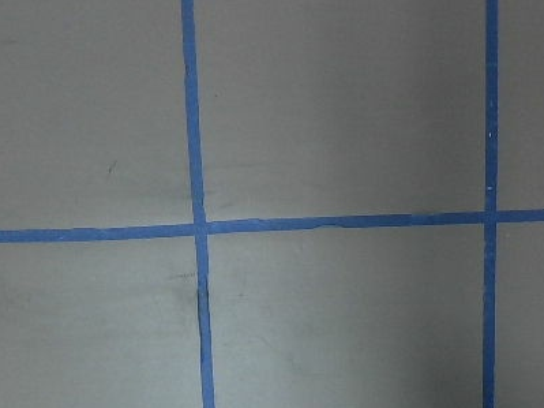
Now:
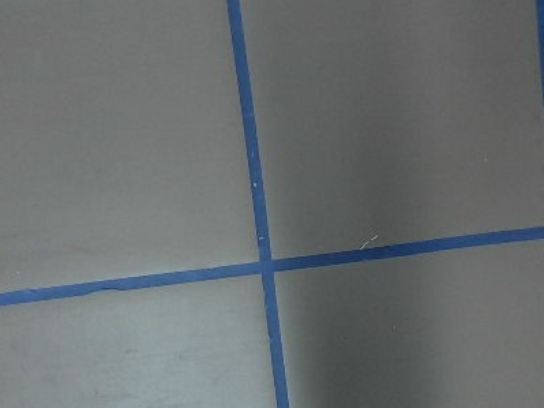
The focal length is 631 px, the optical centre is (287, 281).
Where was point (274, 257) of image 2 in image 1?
[499, 208]
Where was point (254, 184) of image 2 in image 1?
[489, 134]
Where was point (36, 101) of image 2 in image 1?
[284, 32]
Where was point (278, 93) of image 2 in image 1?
[525, 44]
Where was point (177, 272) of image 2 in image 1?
[403, 214]
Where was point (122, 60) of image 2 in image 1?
out of view
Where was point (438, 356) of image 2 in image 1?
out of view
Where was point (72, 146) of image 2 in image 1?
[315, 80]
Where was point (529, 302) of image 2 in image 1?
out of view
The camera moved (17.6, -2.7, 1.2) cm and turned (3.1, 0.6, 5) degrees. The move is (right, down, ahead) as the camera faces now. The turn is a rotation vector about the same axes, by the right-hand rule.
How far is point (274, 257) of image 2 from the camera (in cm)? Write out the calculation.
Same point in image 1: (499, 208)
Lens distortion: small
Without the rotation = (499, 208) rotated by (-3.1, -0.6, -5) degrees = (485, 225)
Parallax in x = 485 - 274 = 211 px
Pixels from centre = 485 - 287 = 198 px
Depth = (focal length × move right - pixels from centre × move ahead) / parallax = (631 × 17.6 - 198 × 1.2) / 211 = (11105.6 - 237.6) / 211 = 10868 / 211 = 51.5 cm
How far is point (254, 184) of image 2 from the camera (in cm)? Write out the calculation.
Same point in image 1: (489, 134)
Lens distortion: small
Without the rotation = (489, 134) rotated by (-3.1, -0.6, -5) degrees = (468, 154)
Parallax in x = 468 - 254 = 214 px
Pixels from centre = 468 - 287 = 181 px
Depth = (focal length × move right - pixels from centre × move ahead) / parallax = (631 × 17.6 - 181 × 1.2) / 214 = (11105.6 - 217.2) / 214 = 10888.4 / 214 = 50.9 cm
